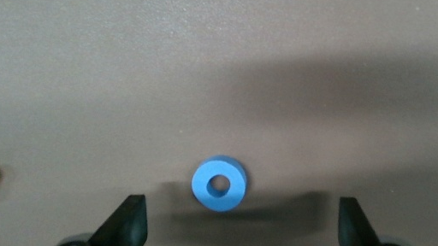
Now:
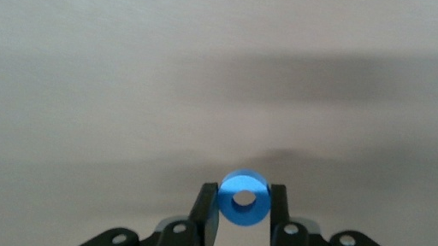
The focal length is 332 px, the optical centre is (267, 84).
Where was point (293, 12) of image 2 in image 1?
out of view
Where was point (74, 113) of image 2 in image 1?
[170, 119]
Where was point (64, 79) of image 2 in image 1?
[155, 77]
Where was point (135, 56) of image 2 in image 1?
[241, 35]
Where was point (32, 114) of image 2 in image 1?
[119, 126]
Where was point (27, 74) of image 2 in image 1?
[111, 76]
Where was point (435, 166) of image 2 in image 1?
out of view
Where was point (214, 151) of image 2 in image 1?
[354, 151]
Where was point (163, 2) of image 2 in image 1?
out of view
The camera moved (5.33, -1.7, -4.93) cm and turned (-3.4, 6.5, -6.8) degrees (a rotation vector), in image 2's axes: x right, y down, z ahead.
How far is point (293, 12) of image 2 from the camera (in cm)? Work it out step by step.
Same point in image 1: out of view, so can't triangulate
Estimated depth ≈ 19.7 cm
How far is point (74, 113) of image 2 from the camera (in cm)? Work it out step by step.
Same point in image 1: (170, 119)
Lens distortion: small
Corrected for the turn = (170, 119) rotated by (3.4, -6.5, 6.8) degrees = (126, 86)
Parallax in x = 126 - 74 = 52 px
Pixels from centre = 126 - 267 = -141 px
Depth = (focal length × move right - pixels from centre × move ahead) / parallax = (332 × 5.33 - (-141) × (-4.93)) / 52 = (1769.56 - 695.13) / 52 = 1074.43 / 52 = 20.7 cm
